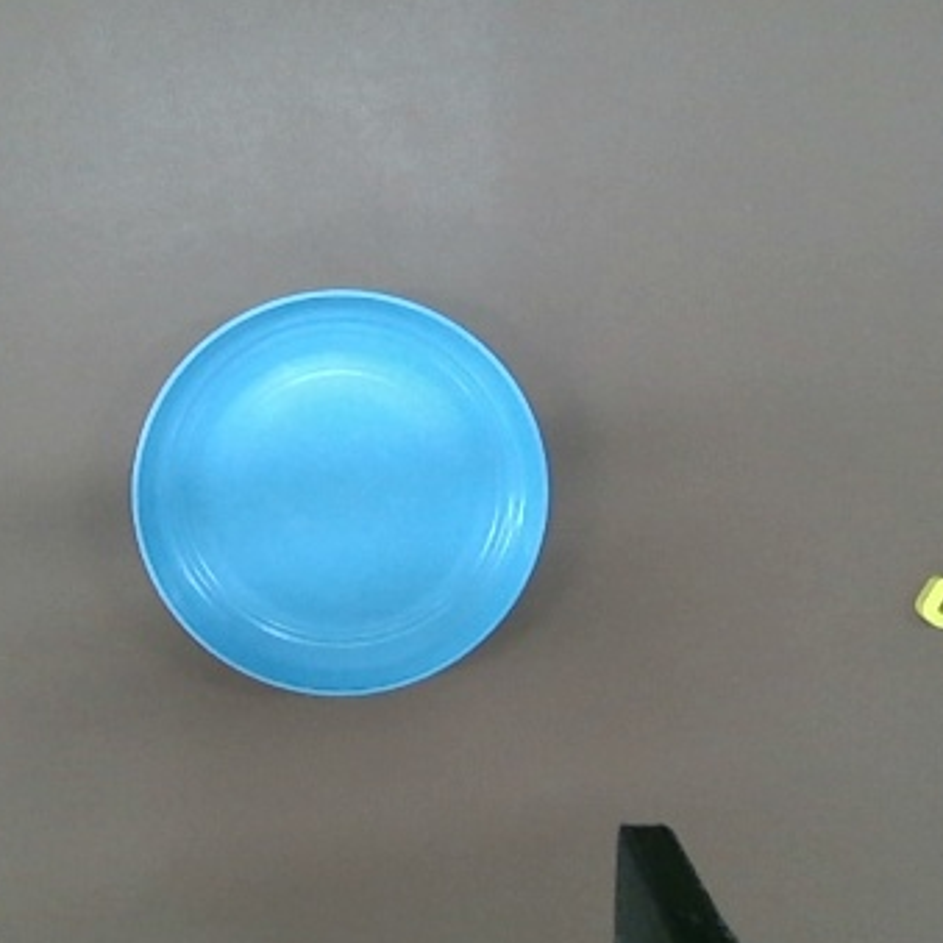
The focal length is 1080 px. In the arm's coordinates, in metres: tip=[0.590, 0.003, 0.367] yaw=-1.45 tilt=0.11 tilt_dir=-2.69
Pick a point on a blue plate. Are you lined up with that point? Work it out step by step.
Blue plate: at (340, 465)
Spot straight below the gripper: (322, 430)
Error right in the picture ≈ 0.008 m
Error up in the picture ≈ -0.018 m
Picture right, in the arm's axes = (cos(yaw), sin(yaw)) = (cos(-1.45), sin(-1.45)) = (0.121, -0.993)
Picture up, in the arm's axes = (-sin(yaw), cos(yaw)) = (0.993, 0.121)
Move = error right · picture right + error up · picture up = 0.008 · (0.121, -0.993) + (-0.018) · (0.993, 0.121) = (-0.017, -0.010) m
Goal = tip + move = (0.590, 0.003) + (-0.017, -0.010) = (0.573, -0.007) m
Distance to move = √((-0.017)² + (-0.010)²) = 0.01972 m
Lined up (within 0.02 m)? 0.01972 < 0.02, so yes
